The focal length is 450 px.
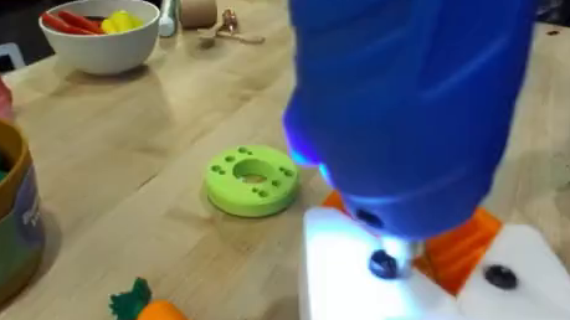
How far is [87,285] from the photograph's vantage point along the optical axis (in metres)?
0.339

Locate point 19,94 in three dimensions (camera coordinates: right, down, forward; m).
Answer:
(-0.332, -0.081, 0.562)

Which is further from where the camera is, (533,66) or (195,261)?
(533,66)

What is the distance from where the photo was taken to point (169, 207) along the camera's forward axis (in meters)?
0.409

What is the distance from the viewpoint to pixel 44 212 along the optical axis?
0.399m

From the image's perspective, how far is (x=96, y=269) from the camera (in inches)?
13.83

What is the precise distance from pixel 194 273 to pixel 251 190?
3.47 inches

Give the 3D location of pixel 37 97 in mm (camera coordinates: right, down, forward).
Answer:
(-306, -78, 558)

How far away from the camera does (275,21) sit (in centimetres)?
79.7

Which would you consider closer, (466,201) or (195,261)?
(466,201)

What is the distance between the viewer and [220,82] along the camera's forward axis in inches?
23.91

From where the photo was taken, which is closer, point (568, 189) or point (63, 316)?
point (63, 316)

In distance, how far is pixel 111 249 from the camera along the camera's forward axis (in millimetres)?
368

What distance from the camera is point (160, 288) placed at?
34.0cm

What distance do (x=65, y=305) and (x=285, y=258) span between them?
0.165m

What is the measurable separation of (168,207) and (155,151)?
90mm

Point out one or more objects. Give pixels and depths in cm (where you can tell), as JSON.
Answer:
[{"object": "holder", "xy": [448, 311]}, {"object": "white bowl", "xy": [101, 32]}, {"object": "screwdriver", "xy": [424, 75], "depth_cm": 9.6}, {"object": "green ring-shaped disc", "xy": [252, 180]}]

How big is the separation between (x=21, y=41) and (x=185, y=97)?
267.1 centimetres
